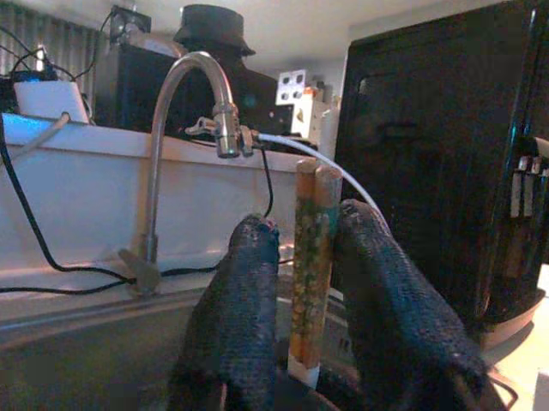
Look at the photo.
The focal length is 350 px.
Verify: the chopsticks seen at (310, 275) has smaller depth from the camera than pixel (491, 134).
Yes

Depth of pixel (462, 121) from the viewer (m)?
0.454 m from the camera.

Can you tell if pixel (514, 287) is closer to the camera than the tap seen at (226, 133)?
No

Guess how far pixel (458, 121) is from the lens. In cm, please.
Estimated at 45.7 cm.

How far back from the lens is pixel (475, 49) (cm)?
43.8 cm, roughly.

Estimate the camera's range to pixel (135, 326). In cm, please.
Looks like 45.6 cm.

